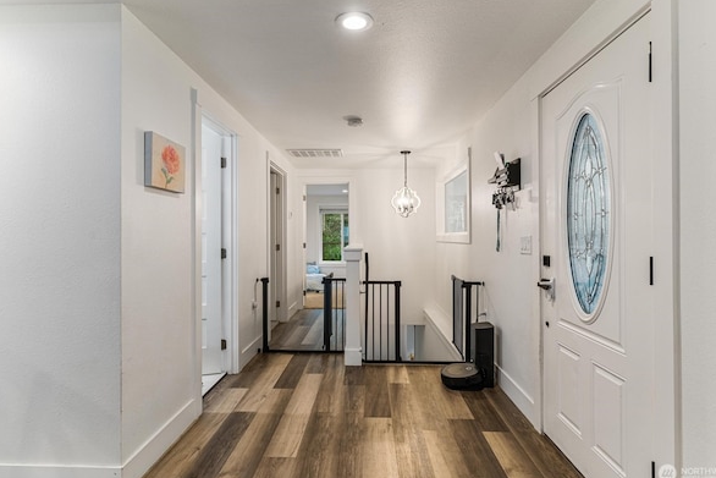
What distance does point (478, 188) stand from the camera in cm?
390

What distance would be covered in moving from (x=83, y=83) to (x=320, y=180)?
475 centimetres

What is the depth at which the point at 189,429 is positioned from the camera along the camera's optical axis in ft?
8.27

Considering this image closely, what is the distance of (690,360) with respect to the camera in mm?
1338

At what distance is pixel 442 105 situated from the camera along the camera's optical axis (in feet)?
11.0

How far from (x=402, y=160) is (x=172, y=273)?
436 cm

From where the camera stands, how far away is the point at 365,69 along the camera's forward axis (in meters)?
2.56

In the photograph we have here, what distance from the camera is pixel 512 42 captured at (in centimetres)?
223

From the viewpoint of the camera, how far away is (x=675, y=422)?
55.0 inches

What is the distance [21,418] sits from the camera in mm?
1881

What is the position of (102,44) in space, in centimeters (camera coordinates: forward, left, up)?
(186, 126, 96)

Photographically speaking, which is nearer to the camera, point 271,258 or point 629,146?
point 629,146

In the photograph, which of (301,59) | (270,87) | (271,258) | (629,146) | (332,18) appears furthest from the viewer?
(271,258)

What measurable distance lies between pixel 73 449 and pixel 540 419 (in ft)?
8.66

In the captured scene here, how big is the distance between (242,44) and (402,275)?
5.00 m

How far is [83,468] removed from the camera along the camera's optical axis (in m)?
1.87

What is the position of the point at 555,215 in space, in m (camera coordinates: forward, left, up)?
(2.29, -1.19, 0.14)

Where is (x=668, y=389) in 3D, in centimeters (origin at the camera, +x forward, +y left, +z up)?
(142, -115, -56)

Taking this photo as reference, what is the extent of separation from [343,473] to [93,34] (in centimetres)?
257

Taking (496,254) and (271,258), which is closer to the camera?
(496,254)

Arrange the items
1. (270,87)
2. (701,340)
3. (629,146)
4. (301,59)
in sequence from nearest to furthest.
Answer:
1. (701,340)
2. (629,146)
3. (301,59)
4. (270,87)

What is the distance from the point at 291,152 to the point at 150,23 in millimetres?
3219

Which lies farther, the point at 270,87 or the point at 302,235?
the point at 302,235
